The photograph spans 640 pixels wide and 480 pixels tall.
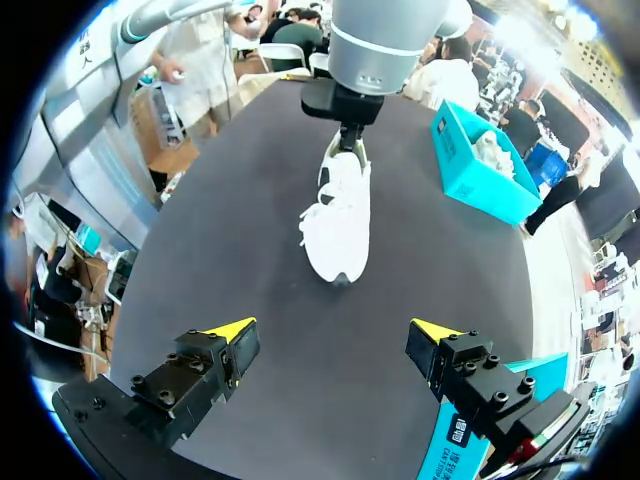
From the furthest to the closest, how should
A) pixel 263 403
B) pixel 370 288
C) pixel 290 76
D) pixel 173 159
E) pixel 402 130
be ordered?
pixel 173 159, pixel 290 76, pixel 402 130, pixel 370 288, pixel 263 403

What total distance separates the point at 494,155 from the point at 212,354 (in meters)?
0.772

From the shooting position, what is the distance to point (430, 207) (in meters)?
0.450

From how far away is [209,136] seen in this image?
35.33 inches

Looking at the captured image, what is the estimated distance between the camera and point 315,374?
275mm

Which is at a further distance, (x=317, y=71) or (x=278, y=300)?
(x=317, y=71)

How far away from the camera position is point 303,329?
0.303 meters

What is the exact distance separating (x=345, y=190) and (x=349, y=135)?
8.6cm

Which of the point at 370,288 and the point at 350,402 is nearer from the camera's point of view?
the point at 350,402

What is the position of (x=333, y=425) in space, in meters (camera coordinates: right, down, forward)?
(-0.001, 0.278, 0.238)

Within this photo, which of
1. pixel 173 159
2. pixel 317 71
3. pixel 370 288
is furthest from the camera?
pixel 173 159

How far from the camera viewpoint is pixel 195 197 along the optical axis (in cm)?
37.6

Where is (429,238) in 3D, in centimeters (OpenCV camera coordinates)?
(20.0, -1.6, 41.1)

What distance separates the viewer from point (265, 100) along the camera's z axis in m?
0.581

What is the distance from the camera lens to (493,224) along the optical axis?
0.471 meters

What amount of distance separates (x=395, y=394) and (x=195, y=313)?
1.163ft

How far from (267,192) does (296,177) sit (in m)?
0.072

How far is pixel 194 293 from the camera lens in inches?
11.62

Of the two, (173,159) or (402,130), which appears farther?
(173,159)

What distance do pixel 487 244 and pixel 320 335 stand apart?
454 mm

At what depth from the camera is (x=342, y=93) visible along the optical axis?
0.671 ft

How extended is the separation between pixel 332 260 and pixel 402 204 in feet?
0.765

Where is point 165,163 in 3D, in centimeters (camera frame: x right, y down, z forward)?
(-151.0, -73.8, 132.5)
